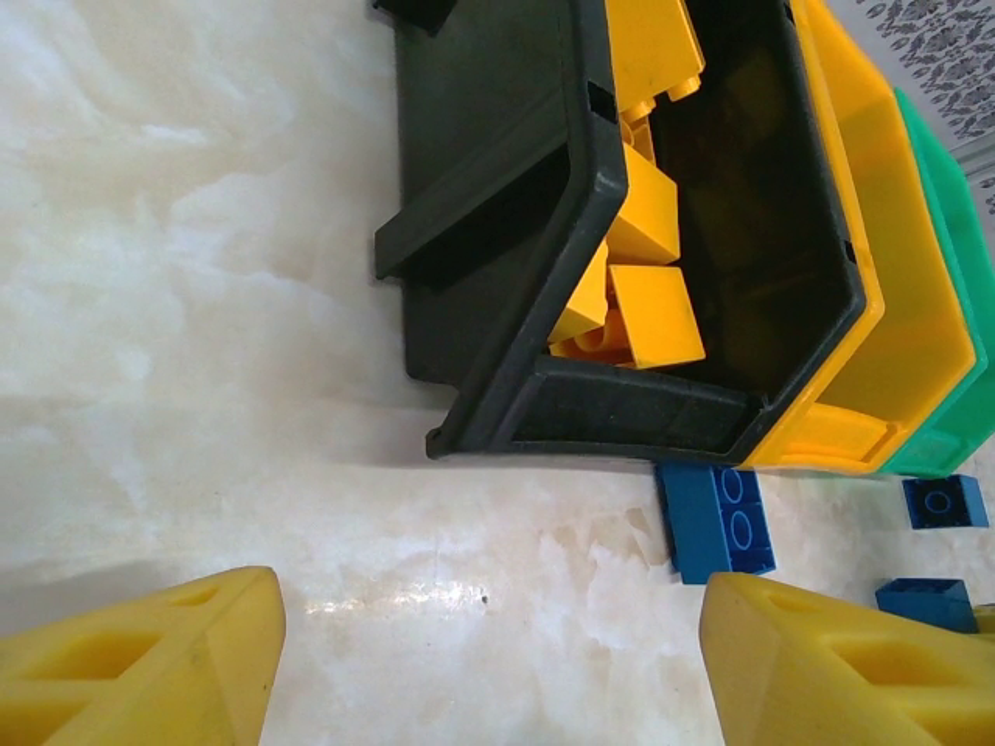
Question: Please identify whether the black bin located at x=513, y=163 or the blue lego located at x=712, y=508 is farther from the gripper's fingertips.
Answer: the blue lego

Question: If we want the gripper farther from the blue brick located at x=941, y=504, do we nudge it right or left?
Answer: left

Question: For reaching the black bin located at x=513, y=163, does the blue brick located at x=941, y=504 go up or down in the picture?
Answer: up

